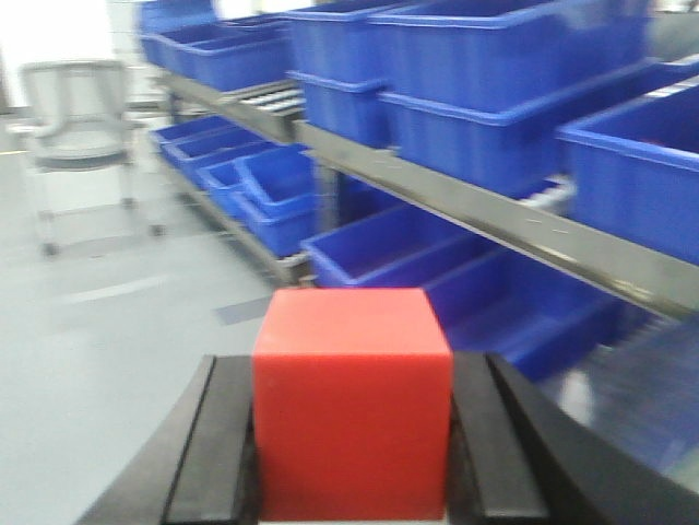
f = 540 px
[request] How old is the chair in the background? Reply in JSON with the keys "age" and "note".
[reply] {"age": null, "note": "The chair's age can't be told from the photo."}
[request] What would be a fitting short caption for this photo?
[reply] Gripper holding a red block near blue bins
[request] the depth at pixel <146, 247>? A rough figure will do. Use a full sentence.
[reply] Seen from the camera, pixel <146, 247> lies at a depth of 2.6 metres.
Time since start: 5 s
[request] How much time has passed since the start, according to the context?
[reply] 5 seconds have passed since the start.
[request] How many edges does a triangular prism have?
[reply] A triangular prism has nine edges.
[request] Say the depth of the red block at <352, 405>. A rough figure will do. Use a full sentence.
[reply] From where the picture was taken, the red block at <352, 405> is about 0.1 metres away.
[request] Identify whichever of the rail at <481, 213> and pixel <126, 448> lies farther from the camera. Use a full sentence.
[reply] Comparing the rail at <481, 213> with pixel <126, 448>, the object at greater depth is pixel <126, 448>.
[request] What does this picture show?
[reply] A dark gripper holds a red block in front of metal racks lined with blue plastic bins, with a light-coloured chair on wheels in the background.
